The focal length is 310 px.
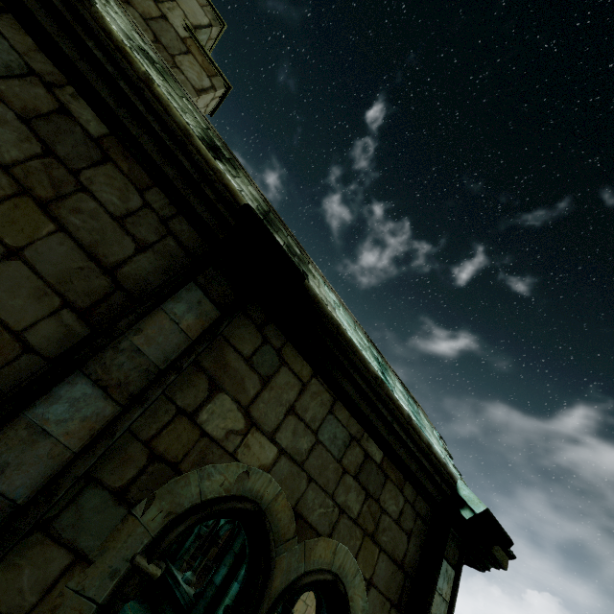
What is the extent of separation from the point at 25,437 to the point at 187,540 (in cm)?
1100

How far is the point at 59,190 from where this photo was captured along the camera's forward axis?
2.00m

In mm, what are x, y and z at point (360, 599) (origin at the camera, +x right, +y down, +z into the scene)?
(482, 2645, 2779)

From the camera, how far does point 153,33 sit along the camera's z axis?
14.4 feet

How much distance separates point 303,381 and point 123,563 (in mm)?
1716

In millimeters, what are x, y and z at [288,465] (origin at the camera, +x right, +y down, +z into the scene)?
(-159, 1351, 2611)

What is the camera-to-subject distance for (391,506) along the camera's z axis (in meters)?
3.27

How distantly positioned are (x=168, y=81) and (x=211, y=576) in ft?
33.2

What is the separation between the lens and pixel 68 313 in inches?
75.0

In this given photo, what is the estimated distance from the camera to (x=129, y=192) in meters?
2.26

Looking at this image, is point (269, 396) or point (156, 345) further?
point (269, 396)

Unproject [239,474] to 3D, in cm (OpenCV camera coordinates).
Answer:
(-52, 128, 234)

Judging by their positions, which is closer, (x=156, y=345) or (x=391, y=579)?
(x=156, y=345)

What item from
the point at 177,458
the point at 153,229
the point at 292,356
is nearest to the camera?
the point at 177,458

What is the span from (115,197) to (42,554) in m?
2.18

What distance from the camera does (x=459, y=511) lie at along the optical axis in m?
3.49

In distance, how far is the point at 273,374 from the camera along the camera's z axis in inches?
106

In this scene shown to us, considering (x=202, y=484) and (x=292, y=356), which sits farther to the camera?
(x=292, y=356)

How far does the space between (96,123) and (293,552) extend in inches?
142

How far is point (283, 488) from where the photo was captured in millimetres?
2541

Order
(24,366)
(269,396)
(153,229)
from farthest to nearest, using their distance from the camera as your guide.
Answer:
(269,396)
(153,229)
(24,366)

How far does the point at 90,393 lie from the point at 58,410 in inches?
6.2

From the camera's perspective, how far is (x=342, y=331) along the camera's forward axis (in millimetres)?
2973
